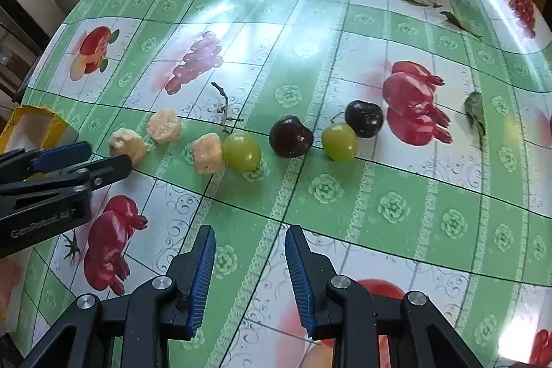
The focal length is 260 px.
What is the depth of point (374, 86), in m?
0.187
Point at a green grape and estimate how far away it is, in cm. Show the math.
Pixel: (339, 140)
Opposite edges: (337, 123), (341, 161)
Span in pixels = √((341 - 337)² + (161 - 123)²) = 38 px
Actual span ≈ 2.5 cm
Depth = focal length × actual span / span in pixels = 260 × 2.5 / 38 = 17.1 cm
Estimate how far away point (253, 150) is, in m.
0.168
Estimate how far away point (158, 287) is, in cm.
7.4
